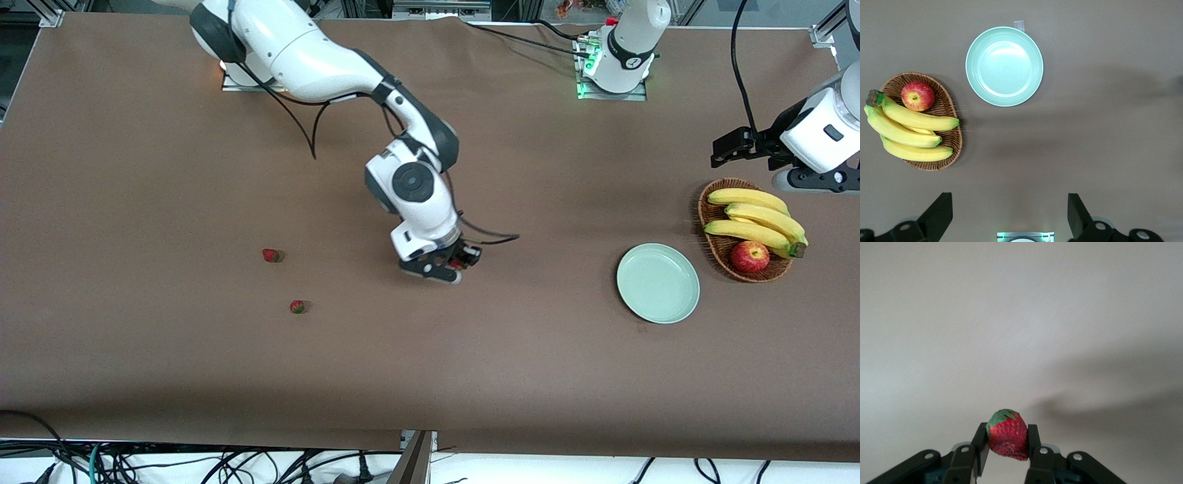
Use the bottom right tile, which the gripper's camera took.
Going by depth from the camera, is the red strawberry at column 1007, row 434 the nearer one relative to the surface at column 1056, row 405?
Yes.

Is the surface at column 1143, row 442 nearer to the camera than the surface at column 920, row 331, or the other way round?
The surface at column 1143, row 442.

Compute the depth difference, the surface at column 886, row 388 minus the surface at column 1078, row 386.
Approx. 8.1 cm.

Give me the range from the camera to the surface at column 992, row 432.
Approx. 14.3 cm.

